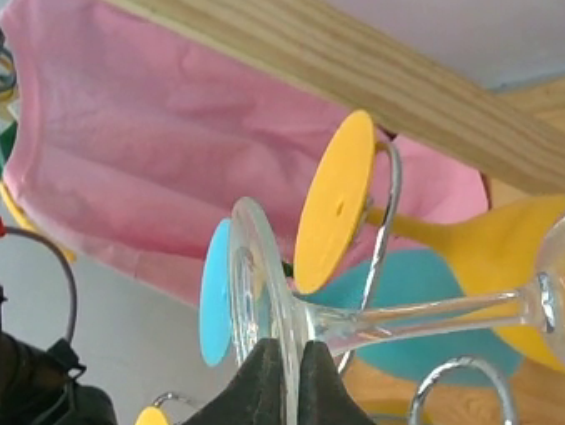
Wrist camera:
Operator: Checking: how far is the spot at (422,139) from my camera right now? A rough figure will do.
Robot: Somewhere near 0.40 m.
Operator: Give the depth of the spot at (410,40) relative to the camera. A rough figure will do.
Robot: Close to 0.72 m.
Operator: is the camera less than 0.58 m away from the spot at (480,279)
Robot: Yes.
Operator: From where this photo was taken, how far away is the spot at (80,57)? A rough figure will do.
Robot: Approximately 0.75 m.
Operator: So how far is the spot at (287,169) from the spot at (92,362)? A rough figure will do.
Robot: Best guess: 0.40 m.
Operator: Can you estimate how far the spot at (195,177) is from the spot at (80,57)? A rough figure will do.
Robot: 0.18 m
